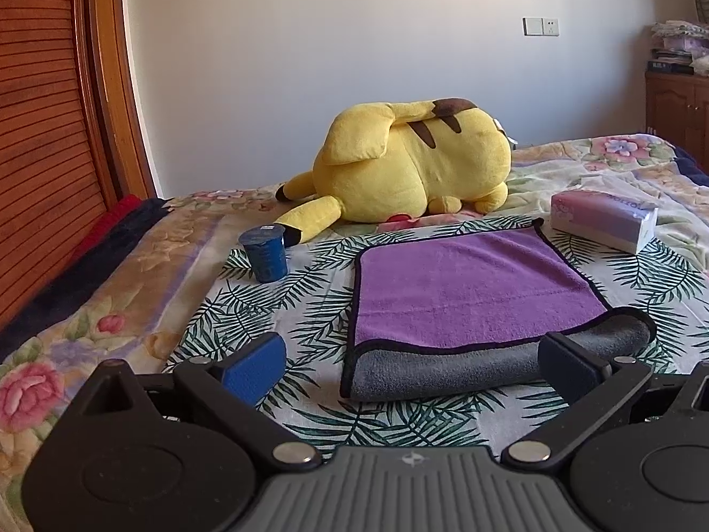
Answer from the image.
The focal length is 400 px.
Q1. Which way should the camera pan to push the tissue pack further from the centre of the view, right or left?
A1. left

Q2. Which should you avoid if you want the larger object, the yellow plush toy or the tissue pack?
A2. the tissue pack

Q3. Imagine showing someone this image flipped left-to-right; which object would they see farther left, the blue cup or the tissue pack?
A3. the tissue pack

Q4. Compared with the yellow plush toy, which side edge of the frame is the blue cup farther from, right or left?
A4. right

